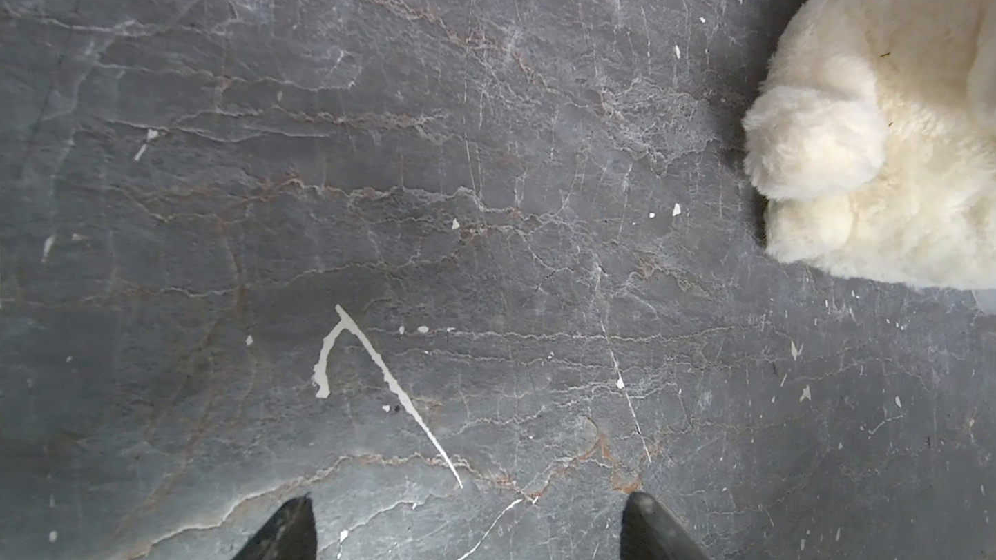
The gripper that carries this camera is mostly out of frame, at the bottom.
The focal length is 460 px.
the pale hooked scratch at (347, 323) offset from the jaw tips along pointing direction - 5.5 centimeters
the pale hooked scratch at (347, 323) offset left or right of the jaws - left 3.6 centimeters
